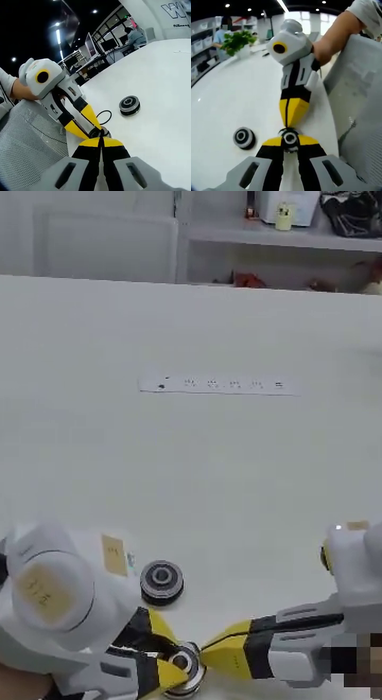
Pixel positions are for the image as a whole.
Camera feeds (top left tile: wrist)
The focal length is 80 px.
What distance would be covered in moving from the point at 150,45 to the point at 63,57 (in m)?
5.014

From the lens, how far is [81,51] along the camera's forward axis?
177.25 inches

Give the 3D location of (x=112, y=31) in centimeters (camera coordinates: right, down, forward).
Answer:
(79.6, -317.8, 324.1)

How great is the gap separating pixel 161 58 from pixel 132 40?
5.981 feet

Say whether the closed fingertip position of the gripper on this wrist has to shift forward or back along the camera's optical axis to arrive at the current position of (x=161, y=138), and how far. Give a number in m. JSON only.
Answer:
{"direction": "back", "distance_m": 0.045}

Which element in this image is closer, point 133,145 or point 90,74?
point 133,145

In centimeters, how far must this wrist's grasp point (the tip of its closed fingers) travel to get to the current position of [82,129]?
3.9

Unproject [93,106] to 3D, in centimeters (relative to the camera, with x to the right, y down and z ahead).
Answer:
(-0.6, 3.3, 26.4)

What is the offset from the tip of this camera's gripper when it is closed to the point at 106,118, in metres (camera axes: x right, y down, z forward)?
(0.015, -0.013, 0.063)

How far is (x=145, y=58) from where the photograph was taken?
0.355 m

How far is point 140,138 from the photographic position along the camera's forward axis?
0.101 m

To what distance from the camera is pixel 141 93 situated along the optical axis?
0.184 meters

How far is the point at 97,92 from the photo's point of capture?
1.118ft

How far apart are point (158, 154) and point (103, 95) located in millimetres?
241

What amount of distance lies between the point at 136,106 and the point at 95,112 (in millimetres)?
119

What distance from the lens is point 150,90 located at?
0.169m

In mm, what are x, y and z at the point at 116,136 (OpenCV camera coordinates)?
(37, 71, 131)

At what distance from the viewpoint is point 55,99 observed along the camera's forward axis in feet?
0.497

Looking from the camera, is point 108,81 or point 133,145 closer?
point 133,145

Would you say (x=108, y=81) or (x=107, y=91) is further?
(x=108, y=81)

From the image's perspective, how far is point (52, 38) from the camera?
8.311ft

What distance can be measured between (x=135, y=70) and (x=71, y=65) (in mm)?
3411

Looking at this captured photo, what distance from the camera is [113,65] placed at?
0.592 metres

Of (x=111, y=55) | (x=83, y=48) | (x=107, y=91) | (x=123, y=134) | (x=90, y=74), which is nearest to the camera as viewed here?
(x=123, y=134)

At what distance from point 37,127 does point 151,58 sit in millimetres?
541

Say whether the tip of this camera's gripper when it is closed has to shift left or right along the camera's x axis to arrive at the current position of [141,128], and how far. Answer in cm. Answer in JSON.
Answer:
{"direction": "right", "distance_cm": 6.5}

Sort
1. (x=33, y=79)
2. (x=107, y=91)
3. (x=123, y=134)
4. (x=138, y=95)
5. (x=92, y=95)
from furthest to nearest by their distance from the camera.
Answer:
(x=92, y=95) → (x=107, y=91) → (x=138, y=95) → (x=123, y=134) → (x=33, y=79)
